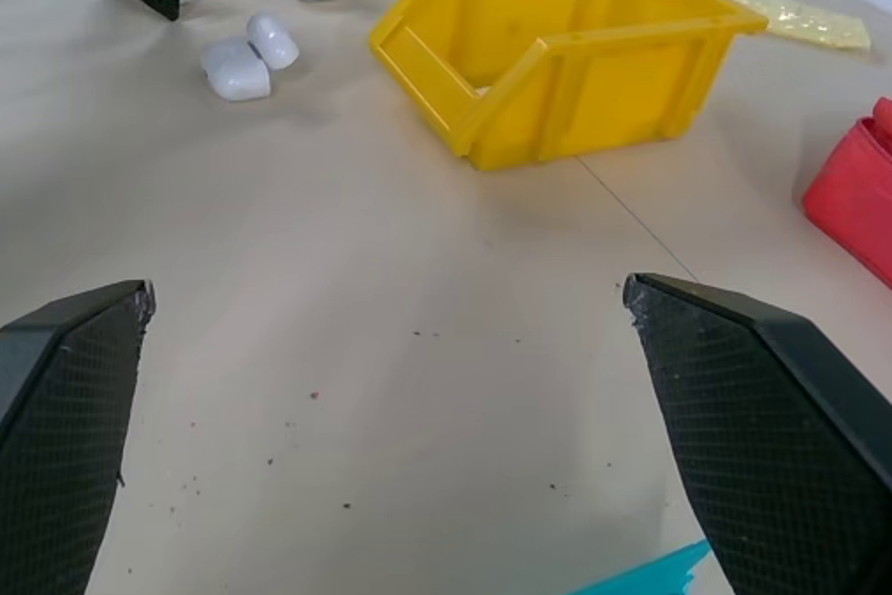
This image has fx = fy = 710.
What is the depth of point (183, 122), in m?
0.40
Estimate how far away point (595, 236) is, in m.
0.35
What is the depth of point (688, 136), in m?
0.43
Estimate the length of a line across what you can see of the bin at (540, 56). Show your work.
Actual size ≈ 19.1 cm
Opposite edges: (383, 66), (729, 46)
Apparent size = √((729 - 383)² + (66 - 46)²) = 347 px
